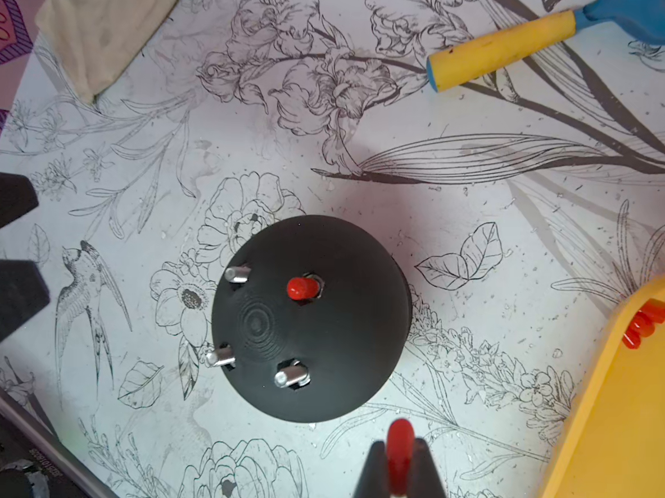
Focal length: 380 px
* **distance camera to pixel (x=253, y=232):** 13.7 inches
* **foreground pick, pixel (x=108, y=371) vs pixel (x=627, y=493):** pixel (x=627, y=493)
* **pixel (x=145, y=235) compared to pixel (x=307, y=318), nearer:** pixel (x=307, y=318)
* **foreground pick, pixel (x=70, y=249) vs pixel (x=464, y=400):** pixel (x=464, y=400)
